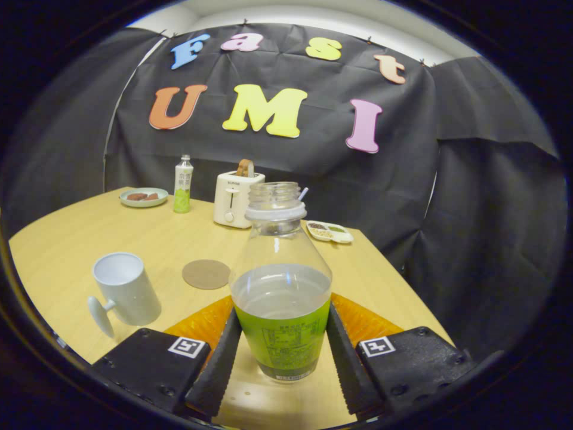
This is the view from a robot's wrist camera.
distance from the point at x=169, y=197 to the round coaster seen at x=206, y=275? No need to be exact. approx. 596mm
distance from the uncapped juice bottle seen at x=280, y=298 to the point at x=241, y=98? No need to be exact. approx. 922mm
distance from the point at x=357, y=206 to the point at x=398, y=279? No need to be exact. approx. 481mm
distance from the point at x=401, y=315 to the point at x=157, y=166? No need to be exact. approx. 1091mm
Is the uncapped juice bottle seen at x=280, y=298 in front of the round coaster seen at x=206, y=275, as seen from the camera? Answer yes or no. yes
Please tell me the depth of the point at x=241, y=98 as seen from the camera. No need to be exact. approx. 702mm
